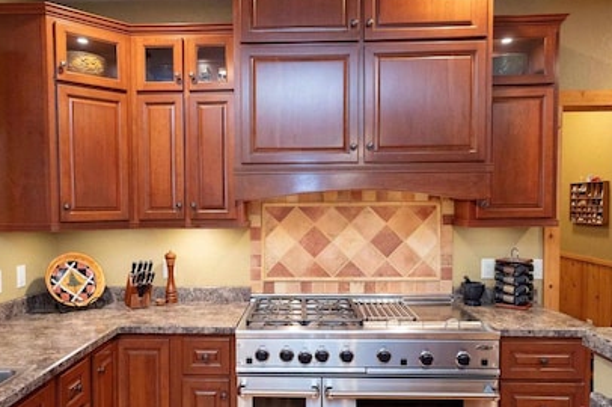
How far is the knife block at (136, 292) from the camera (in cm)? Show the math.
Endpoints: (130, 276), (130, 309)
Physical span ≈ 18.8 cm
Apparent span = 309 - 276 = 33 px
Focal length ≈ 480 px
Depth = focal length × physical span / apparent span = 480 × 18.8 / 33 = 273.5 cm
